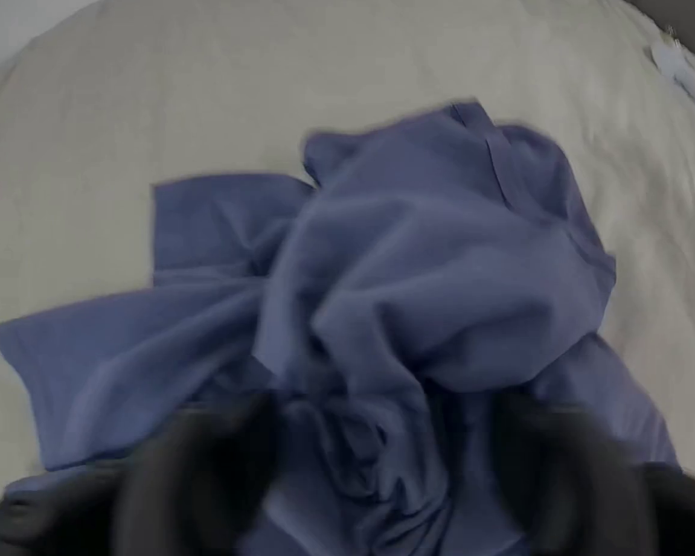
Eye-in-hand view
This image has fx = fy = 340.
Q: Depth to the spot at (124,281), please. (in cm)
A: 18.9 centimetres.
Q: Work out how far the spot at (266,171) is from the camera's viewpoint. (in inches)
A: 8.5 inches.
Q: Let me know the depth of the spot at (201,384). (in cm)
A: 15.6 centimetres.
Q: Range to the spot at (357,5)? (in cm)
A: 31.6 centimetres.
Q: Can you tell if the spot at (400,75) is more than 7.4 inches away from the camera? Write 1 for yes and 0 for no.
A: 1
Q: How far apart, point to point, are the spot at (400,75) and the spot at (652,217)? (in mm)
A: 249 millimetres.
